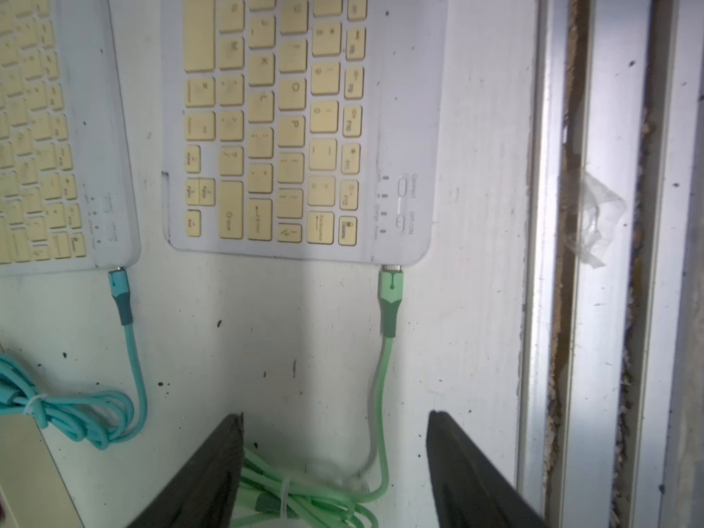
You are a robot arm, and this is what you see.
Q1. Between the surface at 426,254 and the surface at 117,454, what's closest to the camera? Answer in JSON.
A1. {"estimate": "surface at 426,254"}

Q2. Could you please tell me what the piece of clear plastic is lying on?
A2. The metal rails

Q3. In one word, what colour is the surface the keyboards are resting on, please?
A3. White

Q4. Which sits further from the lens, the teal plug at 121,292 or the metal rail at 608,274? Answer in JSON.
A4. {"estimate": "teal plug"}

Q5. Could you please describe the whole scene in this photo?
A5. Two pale keyboards with cream-coloured keys lie on a white surface, each with a coloured cable plugged into it, one teal and one green. Metal rails with dirty grooves run along the right side, with a piece of clear plastic lying on them. Two dark gripper fingers reach in from the bottom edge.

Q6. Between the green plug at 391,292 and the teal plug at 121,292, what's the distance in centimeters? Answer in JSON.
A6. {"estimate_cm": 16.5}

